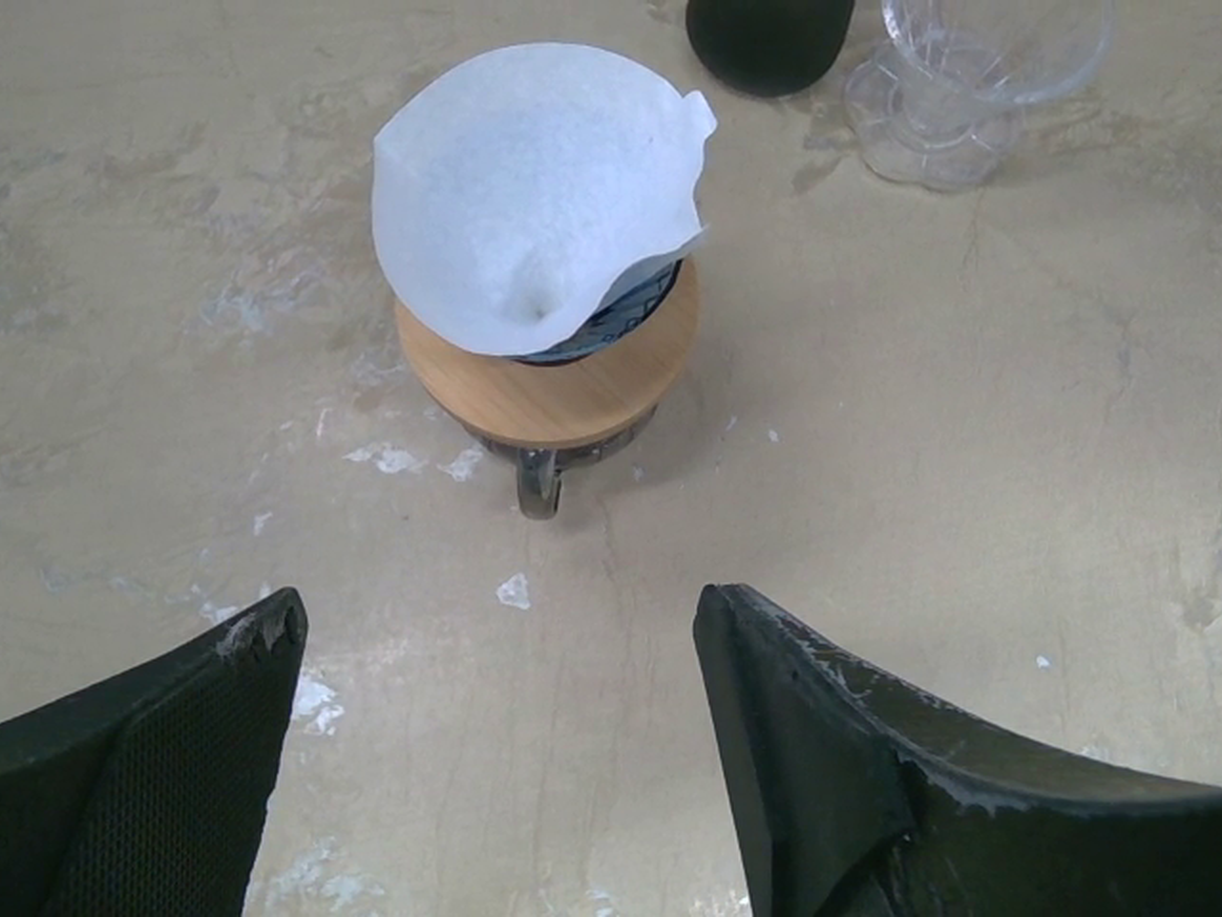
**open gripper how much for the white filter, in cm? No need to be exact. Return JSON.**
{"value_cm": 11}

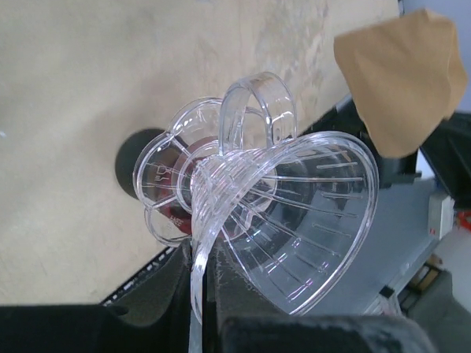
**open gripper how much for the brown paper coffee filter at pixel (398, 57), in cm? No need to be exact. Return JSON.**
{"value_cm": 8}

